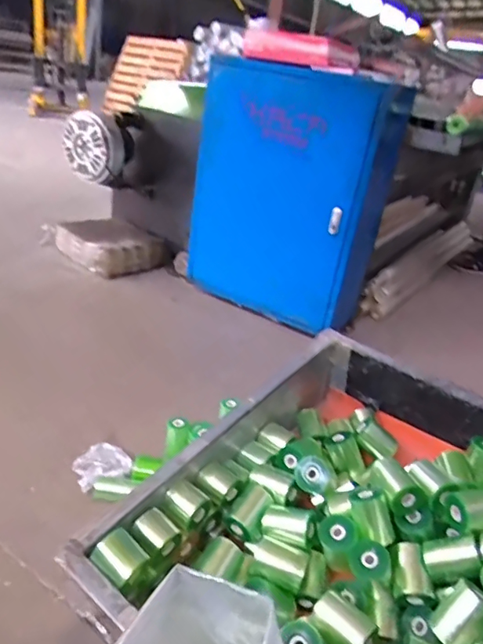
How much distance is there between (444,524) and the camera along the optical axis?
89.9 centimetres

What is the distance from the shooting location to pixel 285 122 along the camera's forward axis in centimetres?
155.2

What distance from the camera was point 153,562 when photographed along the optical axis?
828mm

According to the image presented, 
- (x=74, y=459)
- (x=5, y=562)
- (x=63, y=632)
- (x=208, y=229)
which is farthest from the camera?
(x=208, y=229)

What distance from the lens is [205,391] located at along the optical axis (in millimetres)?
1452

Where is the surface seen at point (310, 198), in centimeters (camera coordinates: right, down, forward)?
(22.2, -39.4, 160.4)

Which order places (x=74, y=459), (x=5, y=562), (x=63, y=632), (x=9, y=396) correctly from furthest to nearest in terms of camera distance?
(x=9, y=396), (x=74, y=459), (x=5, y=562), (x=63, y=632)

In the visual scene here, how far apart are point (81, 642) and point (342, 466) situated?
0.588m

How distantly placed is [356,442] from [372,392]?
0.166 m

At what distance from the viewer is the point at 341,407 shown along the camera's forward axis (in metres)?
1.278

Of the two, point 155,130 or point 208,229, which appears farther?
point 155,130

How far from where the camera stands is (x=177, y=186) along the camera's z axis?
2193mm

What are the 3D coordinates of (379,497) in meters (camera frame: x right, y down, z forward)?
(0.243, 0.310, 0.886)

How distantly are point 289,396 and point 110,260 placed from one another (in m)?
1.113

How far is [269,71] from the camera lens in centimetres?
148.9

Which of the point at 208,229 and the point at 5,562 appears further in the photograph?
the point at 208,229

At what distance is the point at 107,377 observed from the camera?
144.9 cm

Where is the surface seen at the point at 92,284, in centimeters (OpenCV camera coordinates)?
(-56.9, -14.5, 191.6)

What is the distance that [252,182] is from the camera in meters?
1.711

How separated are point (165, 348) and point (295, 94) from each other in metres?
0.872

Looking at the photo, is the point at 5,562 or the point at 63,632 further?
the point at 5,562

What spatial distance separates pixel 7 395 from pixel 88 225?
3.756 feet

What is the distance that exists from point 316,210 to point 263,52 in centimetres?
49.2
